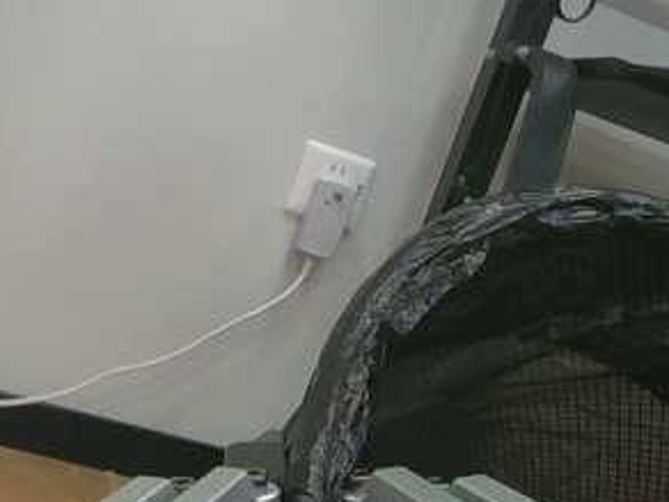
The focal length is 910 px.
[request] How much distance separates the camera from the socket located at (333, 189)? A rough figure will do.
[reply] The socket located at (333, 189) sits about 100 centimetres away.
[request] The surface at (127, 358) to the socket located at (333, 189), how far? A rough figure will do.
[reply] roughly 30 centimetres
[request] I'm checking: the surface at (12, 450) further than 60 centimetres from the camera? Write 1 for yes and 0 for no.
[reply] 1
[request] Tell me the distance between the camera and the surface at (127, 358). A rough figure will do.
[reply] It's roughly 101 centimetres from the lens.
